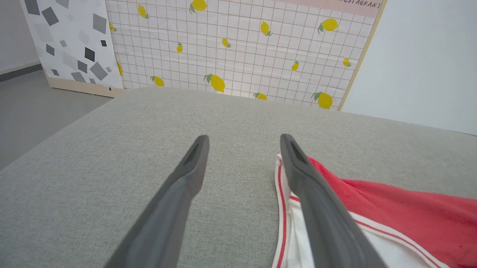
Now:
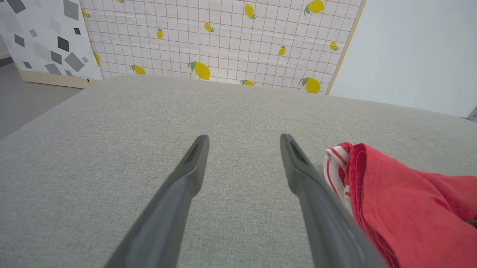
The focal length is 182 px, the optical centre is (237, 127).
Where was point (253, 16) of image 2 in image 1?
[268, 33]
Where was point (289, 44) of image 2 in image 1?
[302, 60]
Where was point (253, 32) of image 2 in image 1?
[268, 48]
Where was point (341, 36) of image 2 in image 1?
[355, 53]
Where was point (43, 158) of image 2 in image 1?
[80, 162]
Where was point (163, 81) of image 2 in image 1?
[184, 94]
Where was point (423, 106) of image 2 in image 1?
[439, 123]
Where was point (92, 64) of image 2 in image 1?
[115, 73]
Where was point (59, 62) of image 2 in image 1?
[85, 71]
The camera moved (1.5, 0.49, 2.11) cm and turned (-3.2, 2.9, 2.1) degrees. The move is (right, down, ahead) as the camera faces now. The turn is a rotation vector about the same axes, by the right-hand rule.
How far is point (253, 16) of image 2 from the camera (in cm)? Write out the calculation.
Same point in image 1: (268, 33)
Lens distortion: small
Corrected for the turn = (268, 33) rotated by (3.2, -2.9, -2.1) degrees = (256, 19)
Parallax in x = 256 - 253 = 3 px, too small to triangulate
Depth by eye ~ 79.5 cm
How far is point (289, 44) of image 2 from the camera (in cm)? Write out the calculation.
Same point in image 1: (302, 60)
Lens distortion: small
Corrected for the turn = (302, 60) rotated by (3.2, -2.9, -2.1) degrees = (290, 47)
Parallax in y = 47 - 44 = 3 px, too small to triangulate
Depth by eye ~ 85.1 cm
